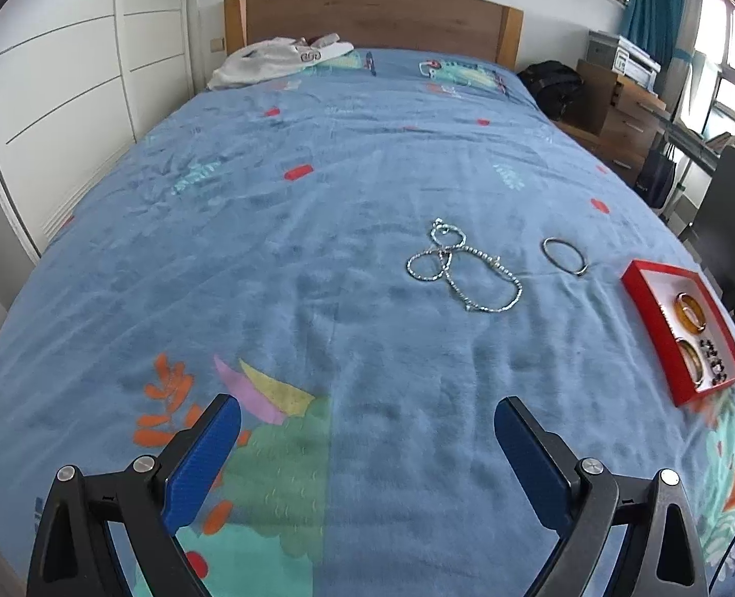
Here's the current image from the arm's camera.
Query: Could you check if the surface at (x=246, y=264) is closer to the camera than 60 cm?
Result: yes
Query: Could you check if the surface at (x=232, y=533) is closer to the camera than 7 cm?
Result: no
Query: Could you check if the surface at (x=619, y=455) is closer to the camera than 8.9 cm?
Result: no
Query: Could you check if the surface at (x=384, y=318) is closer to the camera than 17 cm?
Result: no
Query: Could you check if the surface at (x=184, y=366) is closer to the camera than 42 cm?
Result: yes
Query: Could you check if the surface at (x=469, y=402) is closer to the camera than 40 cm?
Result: yes
